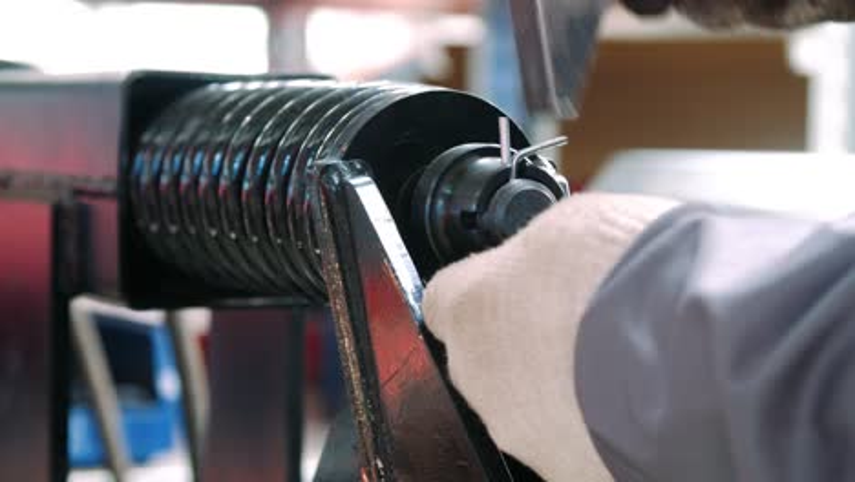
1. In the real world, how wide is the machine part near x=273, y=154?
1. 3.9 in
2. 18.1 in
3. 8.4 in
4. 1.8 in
1
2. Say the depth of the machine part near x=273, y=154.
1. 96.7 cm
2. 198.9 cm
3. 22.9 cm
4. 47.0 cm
1
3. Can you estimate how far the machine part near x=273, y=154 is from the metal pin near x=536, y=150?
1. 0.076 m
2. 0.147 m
2
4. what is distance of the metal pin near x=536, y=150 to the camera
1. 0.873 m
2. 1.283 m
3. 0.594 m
1
